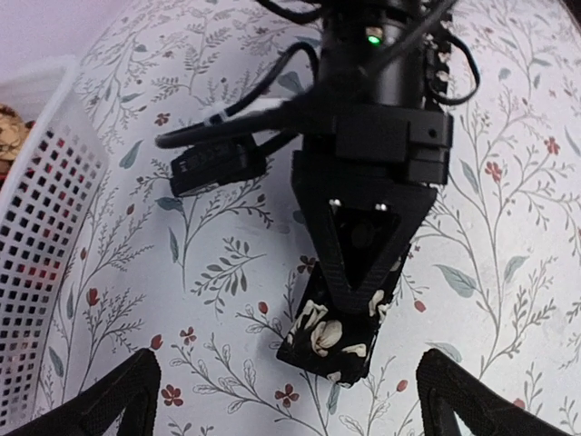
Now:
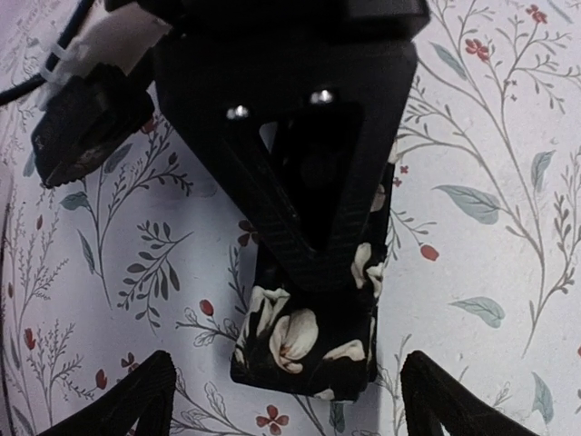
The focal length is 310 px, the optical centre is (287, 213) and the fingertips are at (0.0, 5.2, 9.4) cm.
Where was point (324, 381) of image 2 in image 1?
[337, 366]
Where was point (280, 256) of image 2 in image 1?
[330, 285]
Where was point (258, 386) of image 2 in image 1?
[291, 363]
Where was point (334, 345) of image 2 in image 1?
[349, 343]
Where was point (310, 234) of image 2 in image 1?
[350, 275]
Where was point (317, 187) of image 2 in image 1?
[359, 247]
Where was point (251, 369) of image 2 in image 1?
[295, 348]
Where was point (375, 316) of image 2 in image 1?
[376, 335]
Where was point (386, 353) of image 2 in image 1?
[375, 364]
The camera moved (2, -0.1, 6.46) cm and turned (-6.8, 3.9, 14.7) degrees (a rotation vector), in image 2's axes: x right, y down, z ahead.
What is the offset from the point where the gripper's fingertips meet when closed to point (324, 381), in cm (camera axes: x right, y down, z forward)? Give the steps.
Same point in image 1: (337, 366)
Lens distortion: large, but it has little effect on this depth
With the camera's turn undone = (337, 366) rotated by (6.8, -3.9, -14.7) degrees = (344, 308)
Disparity in y = 308 - 381 = -73 px
Pixels from centre = 308 - 213 = 95 px
Depth = (focal length * move down - pixels from centre * move ahead) / disparity = (310 * (-0.1) - 95 * 6.46) / (-73) = (-31 - 613.7) / (-73) = -644.7 / (-73) = 8.8 cm
Right of the camera ≈ 1.2 cm
Down from the camera ≈ 5.4 cm
Offset = (right, down, depth) - fingertips = (1.2, 5.4, 8.8) - (0.0, 5.2, 9.4) = (1.2, 0.2, -0.6) cm
Between the fingers? yes
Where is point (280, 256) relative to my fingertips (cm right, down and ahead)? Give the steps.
Same point in image 1: (330, 285)
Lens distortion: small
With the camera's turn undone = (330, 285) rotated by (6.8, -3.9, -14.7) degrees = (320, 237)
Disparity in x = 320 - 280 = 40 px
Pixels from centre = 320 - 287 = 33 px
Depth = (focal length * move right - pixels from centre * move ahead) / disparity = (310 * 2 - 33 * 6.46) / 40 = (620 - 213.18) / 40 = 406.82 / 40 = 10.2 cm
Right of the camera = (x - centre x) * depth / focal length = (280 - 287) * 10.2 / 310 = -0.2 cm
Down from the camera = (y - centre y) * depth / focal length = (256 - 213) * 10.2 / 310 = 1.4 cm
Offset = (right, down, depth) - fingertips = (-0.2, 1.4, 10.2) - (0.0, 5.2, 9.4) = (-0.2, -3.8, 0.8) cm
Between the fingers? no
